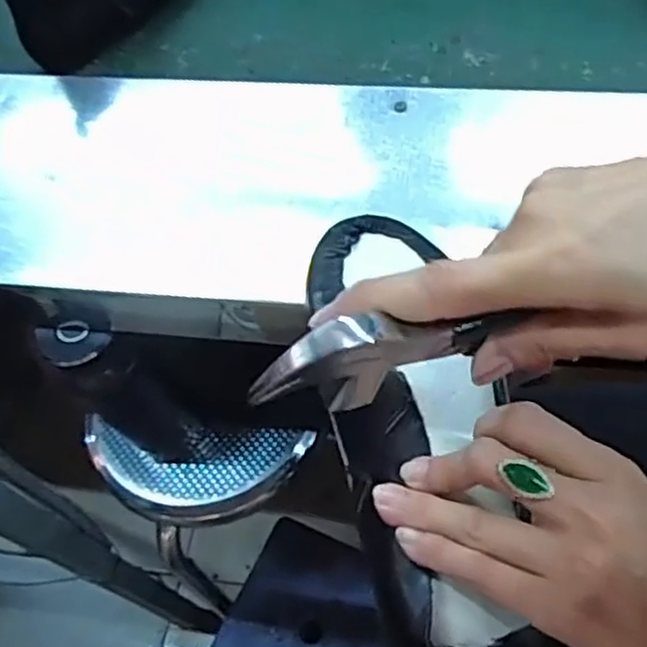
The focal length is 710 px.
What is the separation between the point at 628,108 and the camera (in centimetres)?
55.6

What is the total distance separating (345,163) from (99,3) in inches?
12.00

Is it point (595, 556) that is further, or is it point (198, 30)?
point (198, 30)

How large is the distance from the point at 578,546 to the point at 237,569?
101.1cm

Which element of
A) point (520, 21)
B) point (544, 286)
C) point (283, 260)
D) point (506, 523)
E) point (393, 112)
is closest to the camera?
point (544, 286)

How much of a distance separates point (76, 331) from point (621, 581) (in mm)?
473

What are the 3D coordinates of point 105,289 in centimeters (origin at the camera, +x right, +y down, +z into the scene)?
(-16.3, -2.6, 55.2)

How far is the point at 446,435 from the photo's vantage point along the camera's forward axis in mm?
323

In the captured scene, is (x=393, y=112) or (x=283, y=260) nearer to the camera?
(x=283, y=260)

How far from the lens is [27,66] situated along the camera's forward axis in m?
0.709

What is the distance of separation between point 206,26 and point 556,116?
37.5cm

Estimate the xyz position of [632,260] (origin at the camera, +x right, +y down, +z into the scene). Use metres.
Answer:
(0.100, -0.020, 0.222)

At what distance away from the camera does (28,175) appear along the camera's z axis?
618 millimetres

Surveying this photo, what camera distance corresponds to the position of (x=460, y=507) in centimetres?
28.7

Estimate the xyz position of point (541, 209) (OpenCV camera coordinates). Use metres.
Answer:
(0.075, -0.039, 0.237)

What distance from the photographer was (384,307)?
9.09 inches

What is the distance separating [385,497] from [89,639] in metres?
1.077

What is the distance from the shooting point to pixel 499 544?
0.270 metres

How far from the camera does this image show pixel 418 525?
29.4 centimetres

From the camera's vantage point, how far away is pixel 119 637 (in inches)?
48.56

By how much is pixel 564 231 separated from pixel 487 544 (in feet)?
0.410

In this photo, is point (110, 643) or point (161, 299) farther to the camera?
point (110, 643)

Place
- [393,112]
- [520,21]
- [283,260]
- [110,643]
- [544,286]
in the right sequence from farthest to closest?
[110,643] → [520,21] → [393,112] → [283,260] → [544,286]
